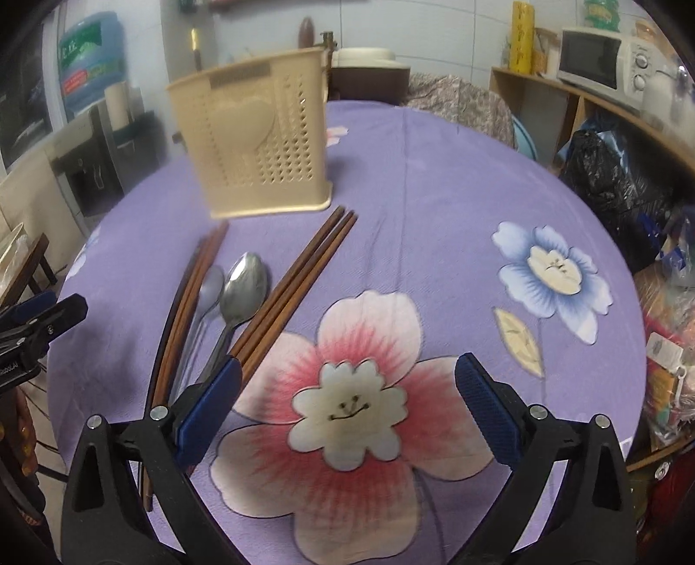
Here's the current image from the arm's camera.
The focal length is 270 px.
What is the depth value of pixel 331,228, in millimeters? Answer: 228 mm
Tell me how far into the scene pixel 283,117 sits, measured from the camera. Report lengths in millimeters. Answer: 182 mm
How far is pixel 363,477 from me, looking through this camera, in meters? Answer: 0.105 m
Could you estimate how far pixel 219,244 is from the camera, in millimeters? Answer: 225 mm
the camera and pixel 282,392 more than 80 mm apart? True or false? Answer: true
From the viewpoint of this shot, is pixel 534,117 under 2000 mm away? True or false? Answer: true
